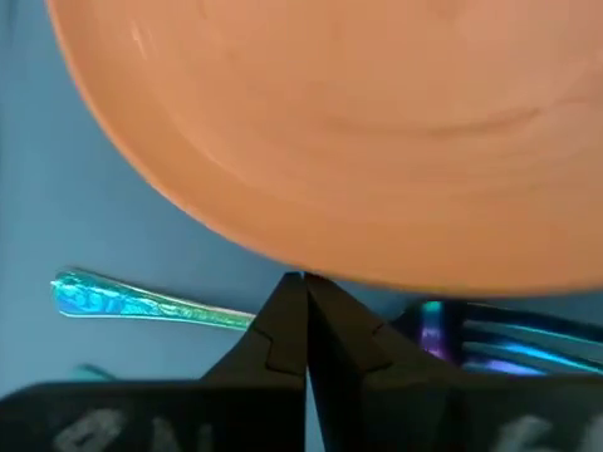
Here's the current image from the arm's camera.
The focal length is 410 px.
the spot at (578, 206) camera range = 10 centimeters.
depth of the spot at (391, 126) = 12 centimeters.
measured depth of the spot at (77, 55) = 12 centimeters.
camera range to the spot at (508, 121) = 11 centimeters.
